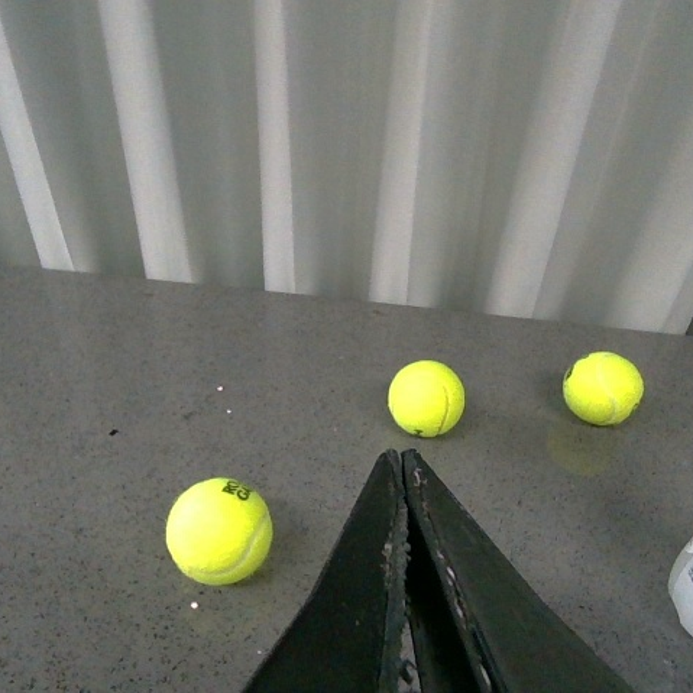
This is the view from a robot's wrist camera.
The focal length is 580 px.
need width of the yellow ball near (217, 530)
Tell me briefly.
Around 6 cm, I'd say.

I'd like the distance from the camera to the yellow ball near (217, 530). Answer in a sentence.
I'd say 34 cm.

